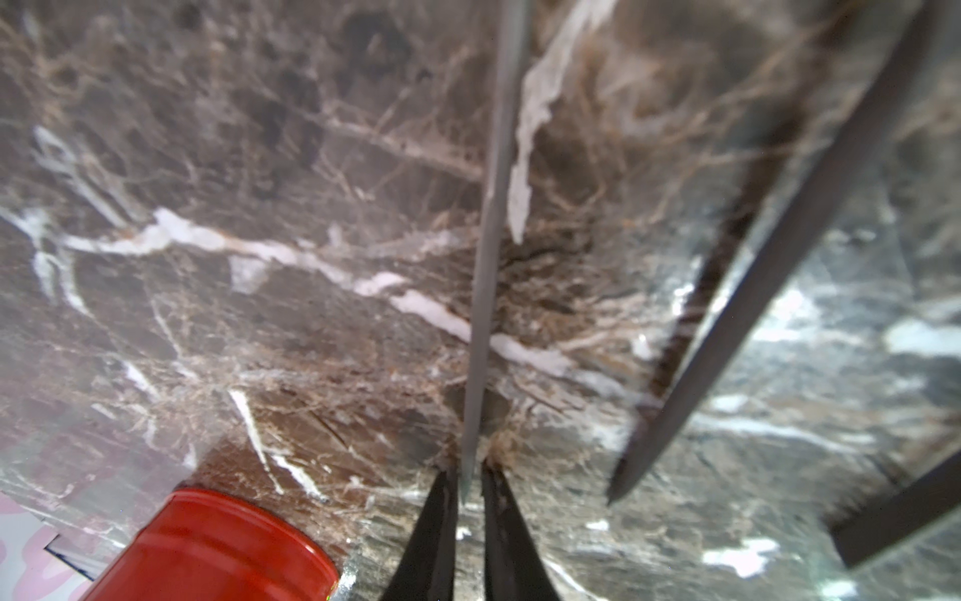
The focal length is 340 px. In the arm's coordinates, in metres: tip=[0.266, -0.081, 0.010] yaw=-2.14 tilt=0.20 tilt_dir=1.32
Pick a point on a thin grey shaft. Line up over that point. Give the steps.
Thin grey shaft: at (866, 130)
Going straight down, the gripper lands at: (471, 481)
Offset right in the image ≈ 0.050 m
Offset up in the image ≈ 0.088 m
Image right, in the arm's axes = (cos(yaw), sin(yaw)) = (cos(-2.14), sin(-2.14)) = (-0.539, -0.842)
Image up, in the arm's axes = (-sin(yaw), cos(yaw)) = (0.842, -0.539)
Move = offset right × image right + offset up × image up = 0.050 × (-0.539, -0.842) + 0.088 × (0.842, -0.539) = (0.047, -0.090) m
Target = tip + move = (0.266, -0.081) + (0.047, -0.090) = (0.313, -0.171) m
Distance to move = √(0.047² + (-0.090)²) = 0.102 m
Lined up before the move (within 0.02 m)? 0.102 ≥ 0.02, so no
